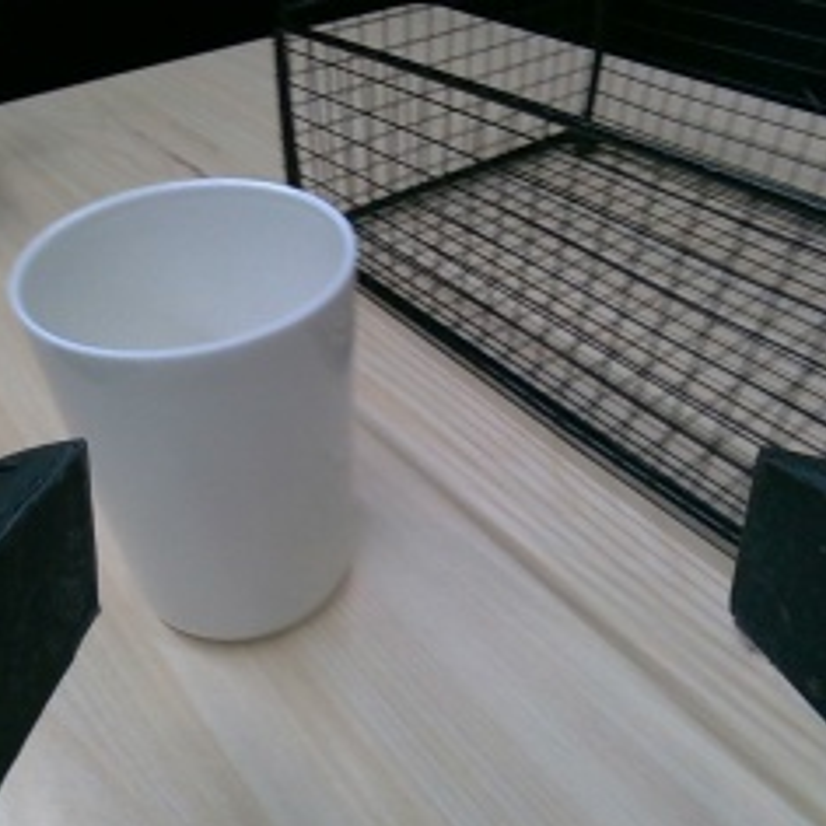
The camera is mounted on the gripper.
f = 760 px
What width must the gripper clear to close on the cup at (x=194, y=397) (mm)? 63 millimeters
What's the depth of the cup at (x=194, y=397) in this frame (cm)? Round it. 14 centimeters
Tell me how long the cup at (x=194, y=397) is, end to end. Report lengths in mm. 115 millimeters
